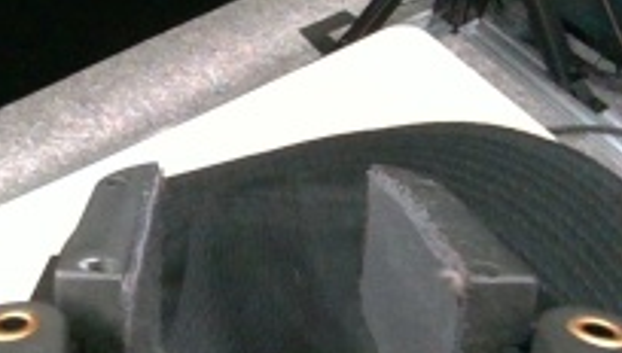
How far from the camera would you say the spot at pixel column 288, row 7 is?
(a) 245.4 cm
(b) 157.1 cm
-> (b) 157.1 cm
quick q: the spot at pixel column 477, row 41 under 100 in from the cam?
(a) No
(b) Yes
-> (b) Yes
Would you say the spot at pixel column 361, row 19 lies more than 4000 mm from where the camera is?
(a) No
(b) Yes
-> (a) No
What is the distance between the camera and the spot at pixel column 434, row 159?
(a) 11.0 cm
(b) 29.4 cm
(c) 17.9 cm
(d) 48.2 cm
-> (b) 29.4 cm
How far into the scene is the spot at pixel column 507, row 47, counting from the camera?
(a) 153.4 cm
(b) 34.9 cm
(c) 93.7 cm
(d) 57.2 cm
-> (a) 153.4 cm
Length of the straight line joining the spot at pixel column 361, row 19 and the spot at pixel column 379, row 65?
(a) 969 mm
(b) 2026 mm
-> (a) 969 mm
